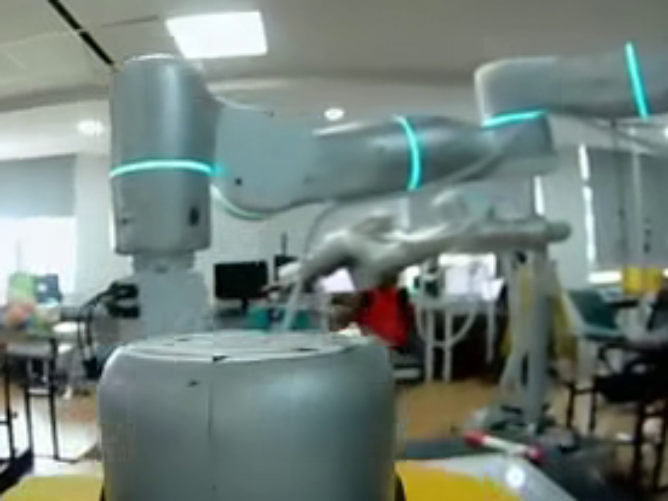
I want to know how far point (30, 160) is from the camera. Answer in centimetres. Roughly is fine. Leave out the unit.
467
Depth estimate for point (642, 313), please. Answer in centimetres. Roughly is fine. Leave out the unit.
382
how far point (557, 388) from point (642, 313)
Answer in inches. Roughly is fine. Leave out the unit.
69
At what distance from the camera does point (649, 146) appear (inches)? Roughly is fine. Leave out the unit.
170
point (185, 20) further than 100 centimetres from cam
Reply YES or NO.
YES.
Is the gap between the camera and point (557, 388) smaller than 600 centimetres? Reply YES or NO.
YES.
